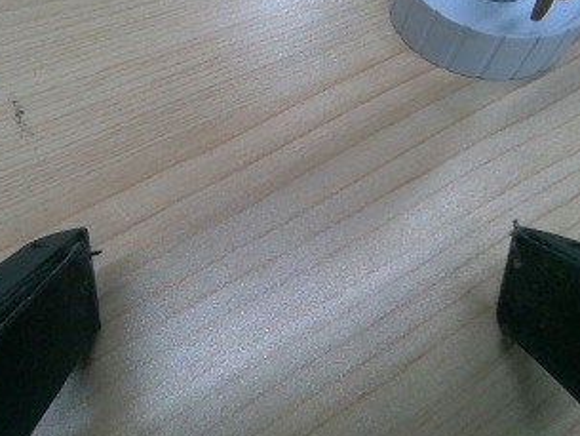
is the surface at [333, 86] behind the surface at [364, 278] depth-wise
yes
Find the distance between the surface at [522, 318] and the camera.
8.3 cm
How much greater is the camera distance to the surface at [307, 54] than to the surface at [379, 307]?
3.6 cm
